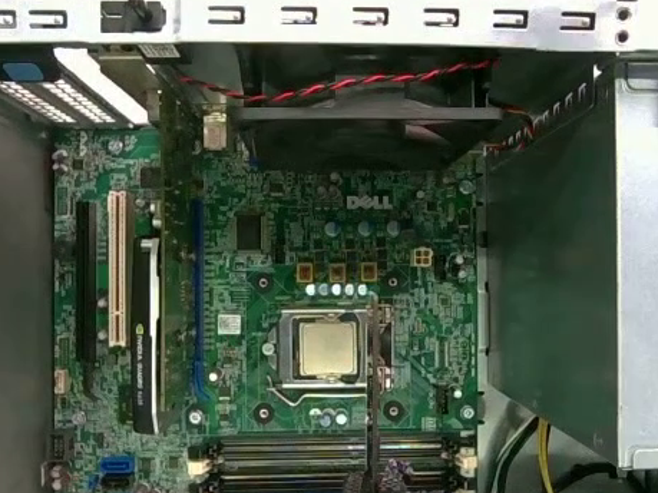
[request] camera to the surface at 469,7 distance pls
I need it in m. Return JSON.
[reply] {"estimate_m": 0.180}
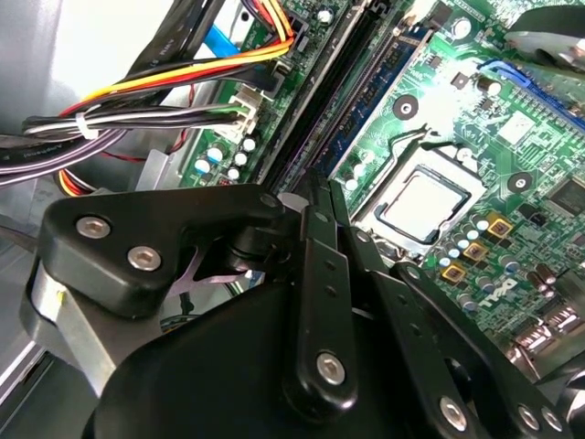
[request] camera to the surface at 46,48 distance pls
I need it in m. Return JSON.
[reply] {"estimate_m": 0.185}
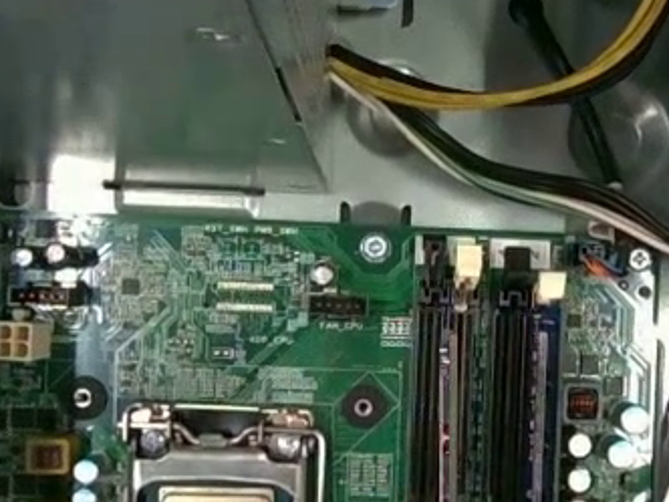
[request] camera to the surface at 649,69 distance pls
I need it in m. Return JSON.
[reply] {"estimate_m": 0.228}
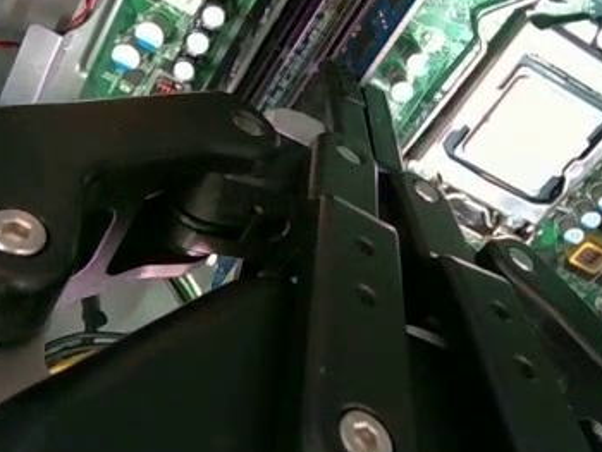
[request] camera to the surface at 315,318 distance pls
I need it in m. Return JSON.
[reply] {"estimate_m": 0.079}
